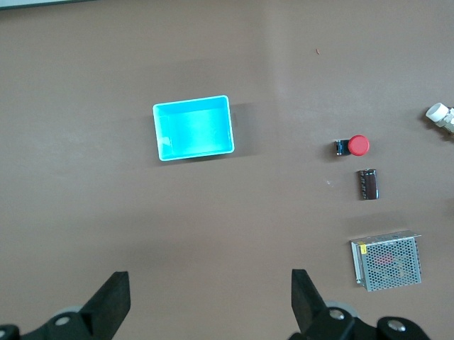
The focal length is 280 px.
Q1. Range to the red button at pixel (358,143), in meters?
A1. 0.501 m

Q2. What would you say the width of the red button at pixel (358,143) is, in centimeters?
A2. 3.8 cm

